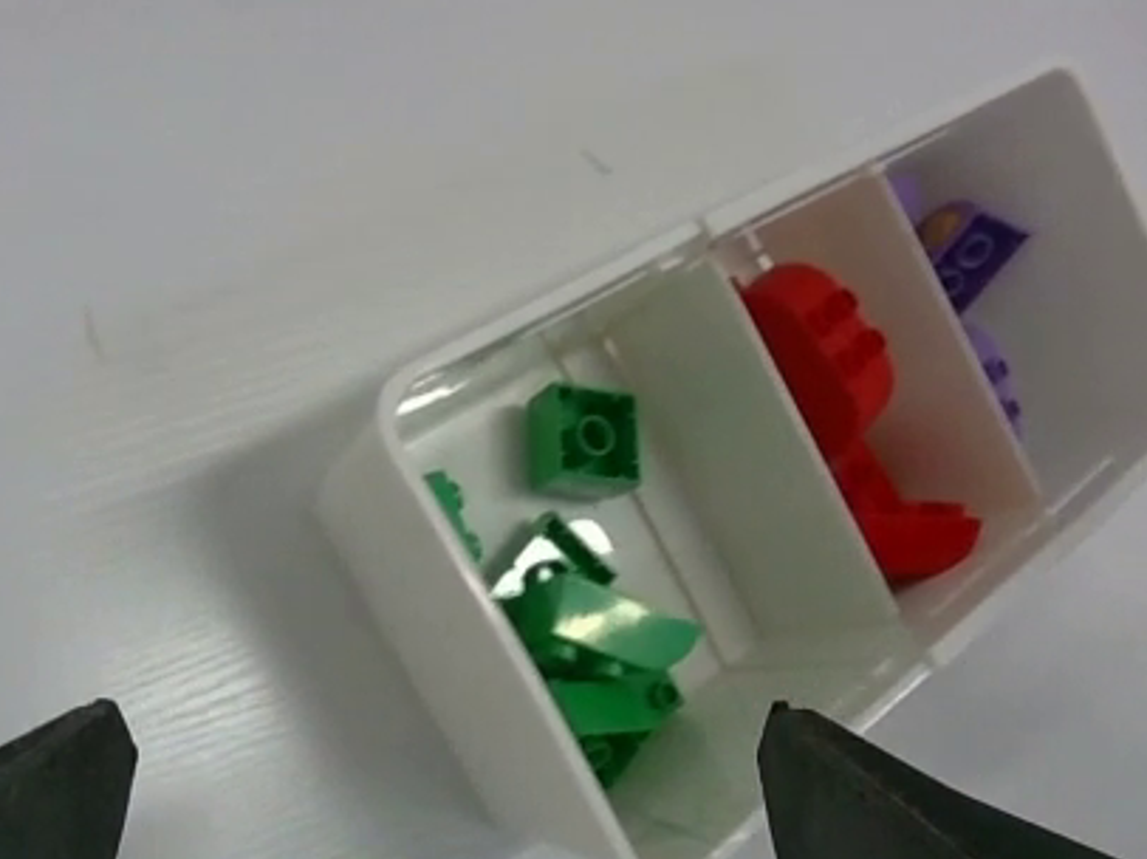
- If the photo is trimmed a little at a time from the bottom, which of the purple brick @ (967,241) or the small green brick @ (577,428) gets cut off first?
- the small green brick
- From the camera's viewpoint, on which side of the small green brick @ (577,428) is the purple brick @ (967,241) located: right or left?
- right
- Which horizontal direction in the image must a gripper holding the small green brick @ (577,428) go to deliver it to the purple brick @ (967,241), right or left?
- right
